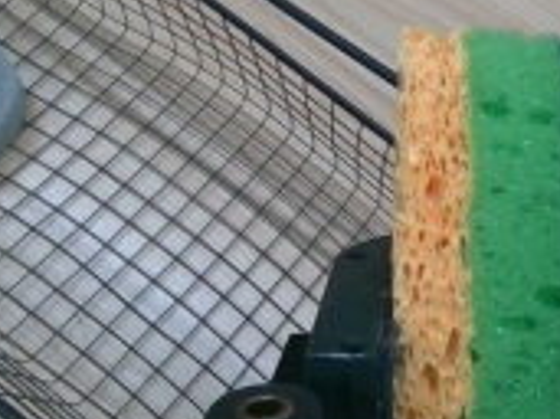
1. Out of point x=158, y=309 and the sponge at x=512, y=332, which one is the farther away?
point x=158, y=309
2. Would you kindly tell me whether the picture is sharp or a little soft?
A little soft and blurry
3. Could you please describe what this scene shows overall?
A black wire mesh basket or tray sits on a pale surface that looks like wood. On the right, a sponge with an orange porous layer and a green layer stands upright next to a dark mechanical part. Part of a rounded blue-grey object shows at the left edge.
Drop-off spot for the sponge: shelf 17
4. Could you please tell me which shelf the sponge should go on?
Shelf 17
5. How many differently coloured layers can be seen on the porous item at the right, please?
Two
